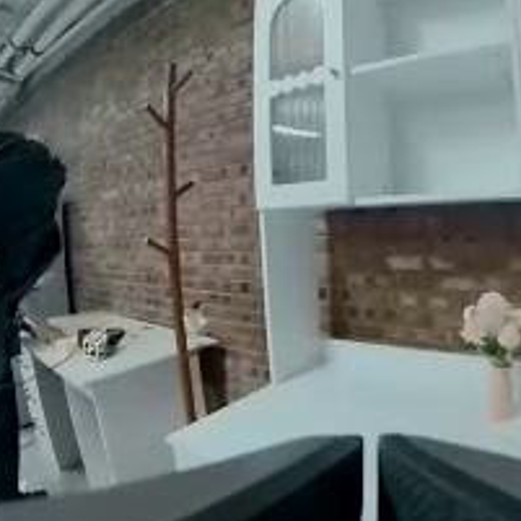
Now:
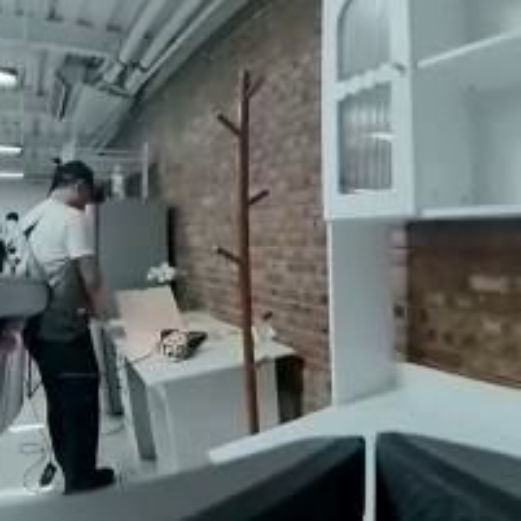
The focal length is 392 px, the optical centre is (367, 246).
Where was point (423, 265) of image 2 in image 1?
[344, 250]
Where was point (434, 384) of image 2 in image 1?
[361, 355]
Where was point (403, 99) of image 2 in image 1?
[336, 101]
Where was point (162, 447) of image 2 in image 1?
[89, 454]
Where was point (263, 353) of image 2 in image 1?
[192, 344]
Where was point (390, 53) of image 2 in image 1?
[324, 57]
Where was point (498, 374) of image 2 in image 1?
[417, 340]
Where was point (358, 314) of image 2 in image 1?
[290, 298]
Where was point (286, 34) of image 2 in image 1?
[199, 26]
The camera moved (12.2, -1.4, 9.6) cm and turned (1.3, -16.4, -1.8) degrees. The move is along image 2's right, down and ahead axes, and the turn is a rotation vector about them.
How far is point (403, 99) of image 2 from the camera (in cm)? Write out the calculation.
Match in image 1: (336, 101)
Lens distortion: too large to triangulate
Depth ≈ 79.7 cm
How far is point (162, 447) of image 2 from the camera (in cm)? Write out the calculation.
Match in image 1: (89, 454)
Lens distortion: too large to triangulate
Depth ≈ 146.5 cm
